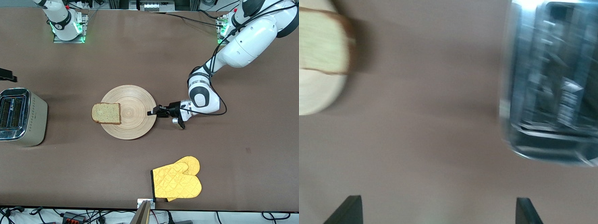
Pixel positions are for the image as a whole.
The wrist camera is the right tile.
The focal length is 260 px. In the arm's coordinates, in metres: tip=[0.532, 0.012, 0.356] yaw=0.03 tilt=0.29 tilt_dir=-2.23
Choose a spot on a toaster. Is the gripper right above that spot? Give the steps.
Toaster: at (578, 54)
Spot straight below the gripper: (486, 76)
Gap right in the image: about 0.114 m
Gap up in the image: about 0.070 m
Image right, in the arm's axes = (cos(yaw), sin(yaw)) = (cos(0.03), sin(0.03)) = (1.000, 0.030)
Image up, in the arm's axes = (-sin(yaw), cos(yaw)) = (-0.030, 1.000)
Move = gap right * image right + gap up * image up = 0.114 * (1.000, 0.030) + 0.070 * (-0.030, 1.000) = (0.112, 0.073) m
Goal = tip + move = (0.532, 0.012) + (0.112, 0.073) = (0.644, 0.085) m
Length of the move = sqrt(0.112^2 + 0.073^2) = 0.134 m
Lined up (within 0.02 m)? 0.134 >= 0.02, so no
